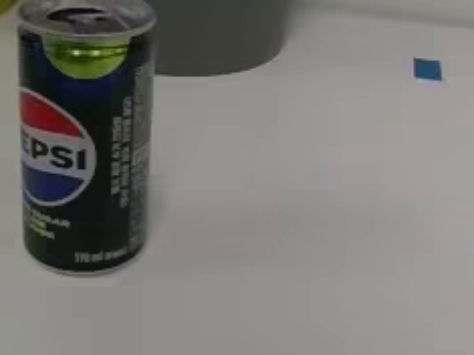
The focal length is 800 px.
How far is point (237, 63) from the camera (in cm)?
52.1
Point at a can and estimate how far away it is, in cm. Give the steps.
Position in the image: (85, 81)
Opposite edges: (21, 132), (148, 132)
Apparent size = 148 - 21 = 127 px
Actual size ≈ 4.8 cm
Depth = focal length · actual size / apparent size = 800 · 4.8 / 127 = 30.2 cm
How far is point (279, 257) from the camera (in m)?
0.339
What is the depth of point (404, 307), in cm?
31.2
